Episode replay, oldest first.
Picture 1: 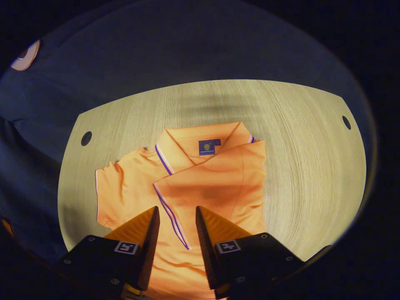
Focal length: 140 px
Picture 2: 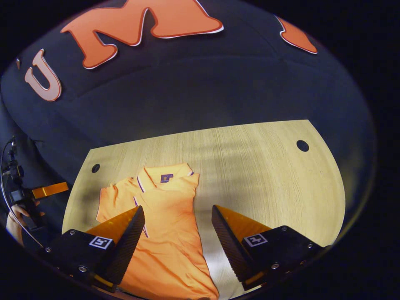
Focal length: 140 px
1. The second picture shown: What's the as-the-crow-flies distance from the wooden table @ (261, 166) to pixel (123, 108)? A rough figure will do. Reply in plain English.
Approximately 49 cm.
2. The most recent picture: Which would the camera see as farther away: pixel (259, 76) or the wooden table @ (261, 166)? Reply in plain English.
The wooden table @ (261, 166), by depth.
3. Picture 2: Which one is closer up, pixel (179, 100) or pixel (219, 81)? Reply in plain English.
Pretty sure it's pixel (219, 81).
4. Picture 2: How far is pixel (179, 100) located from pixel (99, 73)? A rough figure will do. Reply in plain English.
It comes to 26 cm.
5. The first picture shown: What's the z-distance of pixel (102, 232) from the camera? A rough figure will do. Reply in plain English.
I'd say 19 cm.
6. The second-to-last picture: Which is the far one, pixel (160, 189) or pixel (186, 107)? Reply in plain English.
Pixel (186, 107) lies farther out.
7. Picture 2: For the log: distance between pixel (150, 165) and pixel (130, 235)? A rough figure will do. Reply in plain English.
That's roughly 38 cm.
